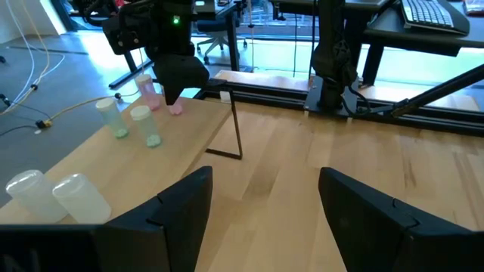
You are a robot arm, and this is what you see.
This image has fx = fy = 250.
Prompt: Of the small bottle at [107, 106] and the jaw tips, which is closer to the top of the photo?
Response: the small bottle at [107, 106]

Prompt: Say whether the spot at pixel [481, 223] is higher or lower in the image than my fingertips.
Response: lower

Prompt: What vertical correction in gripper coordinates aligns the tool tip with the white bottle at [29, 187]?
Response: 79 mm down

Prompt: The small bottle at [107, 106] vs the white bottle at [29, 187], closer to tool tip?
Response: white bottle

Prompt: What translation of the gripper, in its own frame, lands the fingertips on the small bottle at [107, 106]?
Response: 212 mm left; 23 mm down; 253 mm forward

